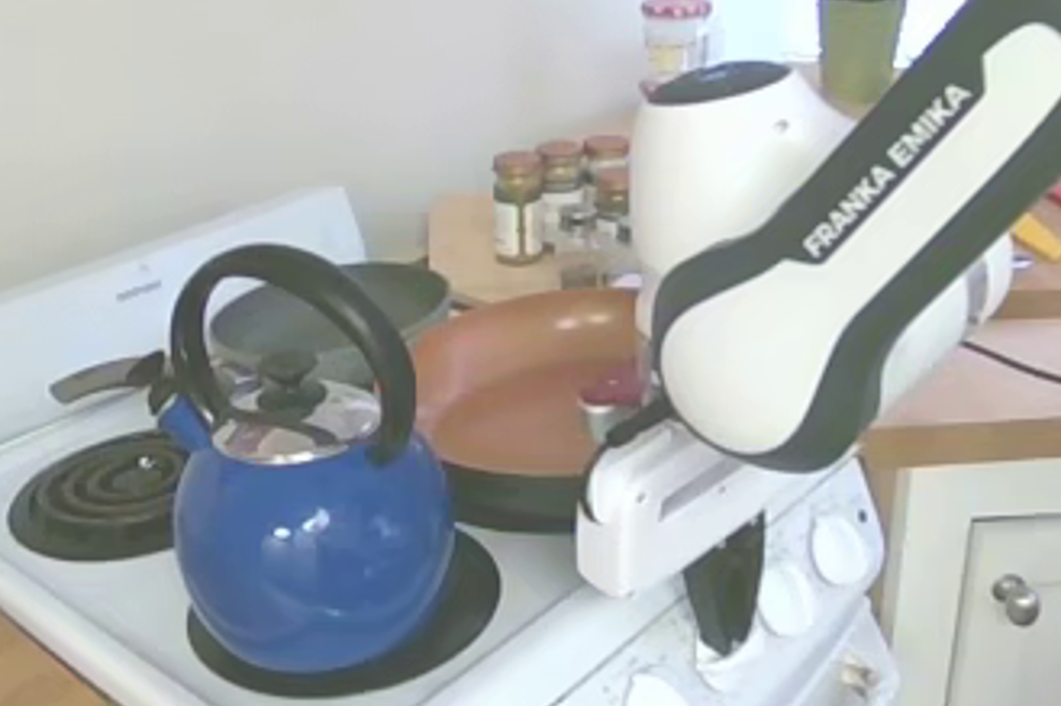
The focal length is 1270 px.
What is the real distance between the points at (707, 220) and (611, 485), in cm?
14.1
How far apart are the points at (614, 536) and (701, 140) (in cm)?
20.2
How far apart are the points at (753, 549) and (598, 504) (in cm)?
14.0
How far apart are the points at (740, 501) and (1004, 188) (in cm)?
31.1
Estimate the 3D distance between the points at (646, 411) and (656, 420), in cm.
0.7
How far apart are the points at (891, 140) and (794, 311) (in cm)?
7.4
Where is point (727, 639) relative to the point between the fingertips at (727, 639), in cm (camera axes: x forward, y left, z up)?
-1.9, 0.5, 0.5
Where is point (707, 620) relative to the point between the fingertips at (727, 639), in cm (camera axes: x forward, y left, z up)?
-1.3, 1.4, 1.5
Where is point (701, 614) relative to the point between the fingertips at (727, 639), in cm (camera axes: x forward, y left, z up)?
-1.1, 1.8, 1.8
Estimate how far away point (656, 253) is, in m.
0.613
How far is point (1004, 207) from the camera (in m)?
0.415
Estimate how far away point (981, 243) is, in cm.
42.6
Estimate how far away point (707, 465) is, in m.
0.661
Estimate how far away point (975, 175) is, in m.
0.416
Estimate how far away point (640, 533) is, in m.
0.636
